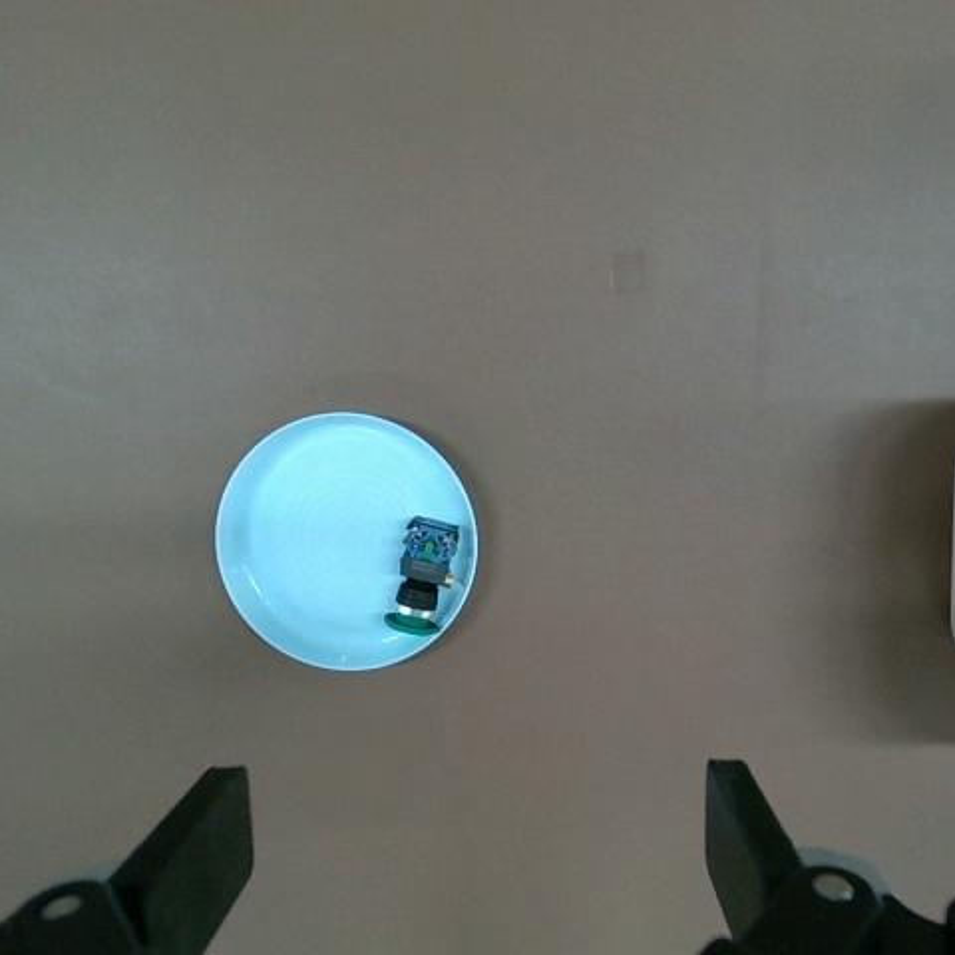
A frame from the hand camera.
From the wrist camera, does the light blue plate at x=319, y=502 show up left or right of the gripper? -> left
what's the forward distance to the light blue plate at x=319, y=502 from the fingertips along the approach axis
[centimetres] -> 39.3 cm
